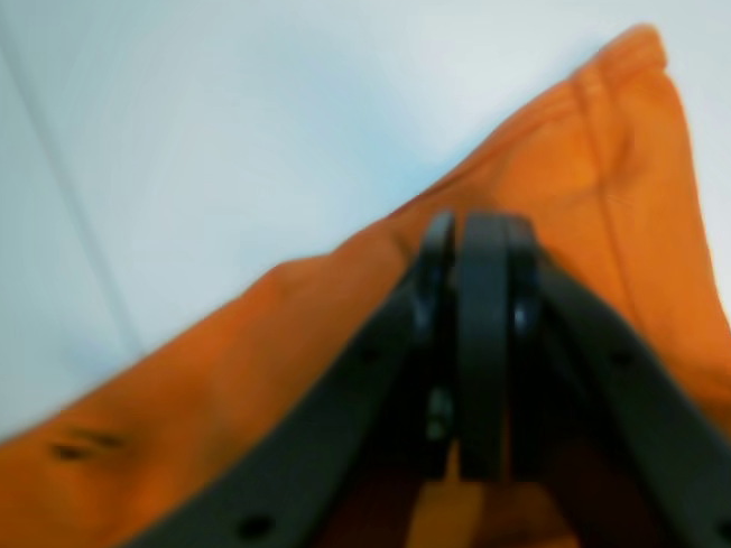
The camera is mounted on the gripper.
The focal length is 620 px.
From the lens, the spot at pixel x=250, y=89 is about 194 millimetres away.
In this image, the depth of the spot at pixel x=135, y=77 is roughly 207 millimetres.
In this image, the depth of the spot at pixel x=335, y=39 is roughly 186 millimetres.
From the camera's viewpoint, the closer of the spot at pixel x=529, y=309 and the spot at pixel x=382, y=120 is the spot at pixel x=529, y=309.
